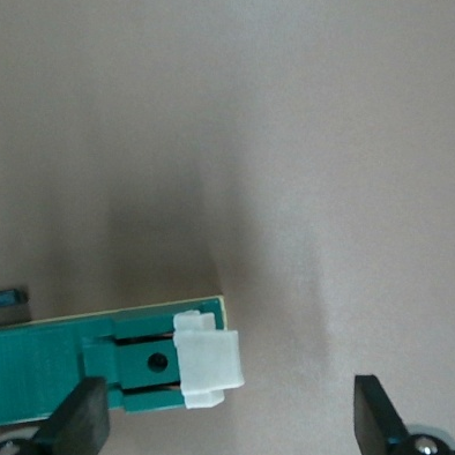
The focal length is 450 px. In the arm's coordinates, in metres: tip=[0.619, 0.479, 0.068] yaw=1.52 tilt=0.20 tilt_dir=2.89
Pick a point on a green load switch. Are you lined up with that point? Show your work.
Green load switch: at (28, 365)
Where the gripper would land: (229, 384)
Offset right in the image ≈ -0.095 m
Offset up in the image ≈ 0.002 m
Image right, in the arm's axes = (cos(yaw), sin(yaw)) = (cos(1.52), sin(1.52)) = (0.051, 0.999)
Image up, in the arm's axes = (-sin(yaw), cos(yaw)) = (-0.999, 0.051)
Move = offset right × image right + offset up × image up = -0.095 × (0.051, 0.999) + 0.002 × (-0.999, 0.051) = (-0.007, -0.095) m
New position = tip + move = (0.619, 0.479) + (-0.007, -0.095) = (0.612, 0.384) m
Distance to move = √((-0.007)² + (-0.095)²) = 0.095 m
Lined up (within 0.02 m)? 0.095 ≥ 0.02, so no
